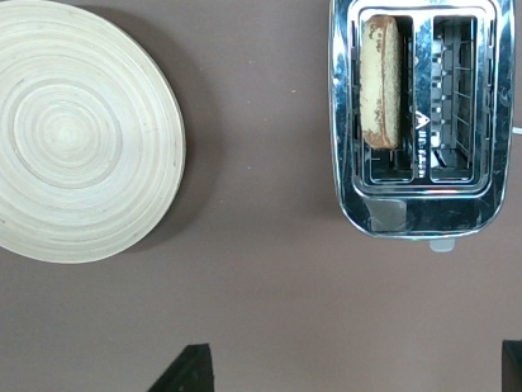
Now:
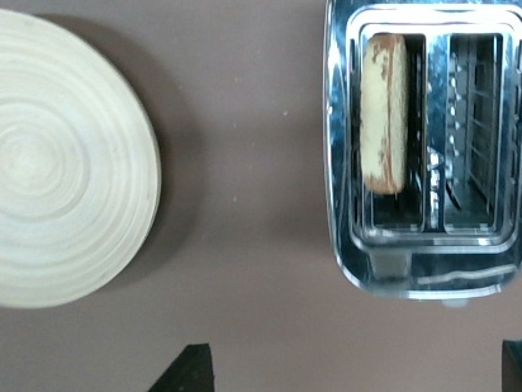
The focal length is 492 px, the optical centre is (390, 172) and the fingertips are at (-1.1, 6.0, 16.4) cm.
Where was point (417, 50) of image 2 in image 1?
[408, 33]
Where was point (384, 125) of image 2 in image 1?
[379, 88]
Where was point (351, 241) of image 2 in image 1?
[353, 189]
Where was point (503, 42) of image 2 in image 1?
[477, 23]
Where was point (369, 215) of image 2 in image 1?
[368, 170]
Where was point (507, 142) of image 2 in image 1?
[482, 106]
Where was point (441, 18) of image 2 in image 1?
[425, 3]
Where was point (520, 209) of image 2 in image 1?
[493, 162]
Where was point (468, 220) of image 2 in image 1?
[451, 174]
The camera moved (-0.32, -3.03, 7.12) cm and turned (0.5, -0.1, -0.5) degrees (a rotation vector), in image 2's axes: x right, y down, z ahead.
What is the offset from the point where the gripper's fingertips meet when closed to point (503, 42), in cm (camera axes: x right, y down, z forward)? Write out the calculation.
Same point in image 1: (477, 23)
Lens distortion: small
With the camera's turn undone = (477, 23) rotated by (-0.5, 0.1, 0.5) degrees = (479, 28)
Disparity in x = 479 - 503 = -24 px
Pixels from centre = 479 - 390 = 89 px
Depth = (focal length * move right - pixels from centre * move ahead) / disparity = (492 * (-0.32) - 89 * 7.12) / (-24) = (-157.44 - 633.68) / (-24) = -791.12 / (-24) = 33.0 cm
Right of the camera = (x - centre x) * depth / focal length = (503 - 390) * 33.0 / 492 = 7.6 cm
Down from the camera = (y - centre y) * depth / focal length = (42 - 172) * 33.0 / 492 = -8.7 cm
Offset = (right, down, depth) - fingertips = (7.6, -8.7, 33.0) - (-1.1, 6.0, 16.4) = (8.7, -14.7, 16.6) cm
Between the fingers? no
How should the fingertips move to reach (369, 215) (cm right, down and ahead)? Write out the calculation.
Same point in image 1: (368, 170)
Lens distortion: small
With the camera's turn undone = (368, 170) rotated by (-0.5, 0.1, 0.5) degrees = (369, 174)
Disparity in y = 174 - 215 = -41 px
Pixels from centre = 174 - 172 = 2 px
Depth = (focal length * move down - pixels from centre * move ahead) / disparity = (492 * (-3.03) - 2 * 7.12) / (-41) = (-1490.76 - 14.24) / (-41) = -1505 / (-41) = 36.7 cm
Right of the camera = (x - centre x) * depth / focal length = (369 - 390) * 36.7 / 492 = -1.6 cm
Down from the camera = (y - centre y) * depth / focal length = (215 - 172) * 36.7 / 492 = 3.2 cm
Offset = (right, down, depth) - fingertips = (-1.6, 3.2, 36.7) - (-1.1, 6.0, 16.4) = (-0.5, -2.8, 20.3) cm
Between the fingers? no
